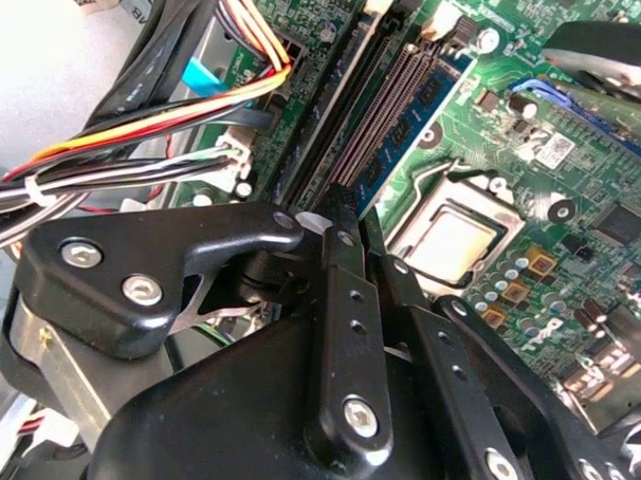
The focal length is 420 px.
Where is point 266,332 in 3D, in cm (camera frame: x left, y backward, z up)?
(1.1, -8.5, -1.9)

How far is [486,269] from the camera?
199 millimetres

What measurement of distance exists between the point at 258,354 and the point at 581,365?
23.4 cm

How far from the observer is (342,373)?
0.241 ft

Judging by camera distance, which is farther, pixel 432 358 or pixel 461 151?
pixel 461 151

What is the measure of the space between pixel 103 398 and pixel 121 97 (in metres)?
0.08

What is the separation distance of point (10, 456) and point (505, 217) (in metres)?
0.23

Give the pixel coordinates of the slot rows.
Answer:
[385, 109]

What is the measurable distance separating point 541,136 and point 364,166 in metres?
0.07

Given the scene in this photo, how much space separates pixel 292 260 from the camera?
11.6cm

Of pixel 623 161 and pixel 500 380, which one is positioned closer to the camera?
pixel 500 380

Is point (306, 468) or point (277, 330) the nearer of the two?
point (306, 468)

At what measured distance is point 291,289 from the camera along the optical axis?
118mm

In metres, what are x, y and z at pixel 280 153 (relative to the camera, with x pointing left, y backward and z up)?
(0.016, -0.169, 0.035)

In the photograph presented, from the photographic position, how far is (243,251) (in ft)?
0.35

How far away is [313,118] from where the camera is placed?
0.489 feet

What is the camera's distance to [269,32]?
115 mm

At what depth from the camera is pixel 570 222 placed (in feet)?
0.64
